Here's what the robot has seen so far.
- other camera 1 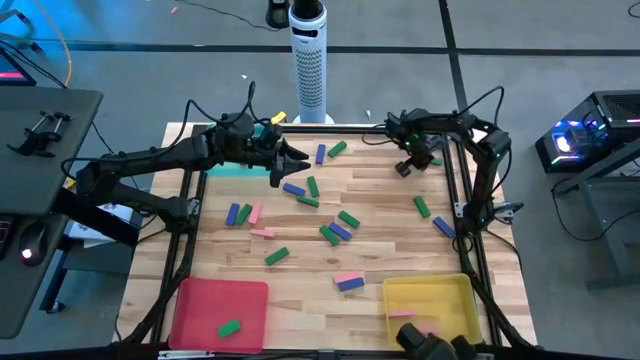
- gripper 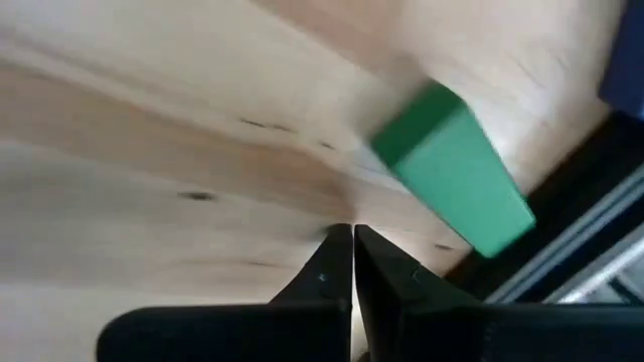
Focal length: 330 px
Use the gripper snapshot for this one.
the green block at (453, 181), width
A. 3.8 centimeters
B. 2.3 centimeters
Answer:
B
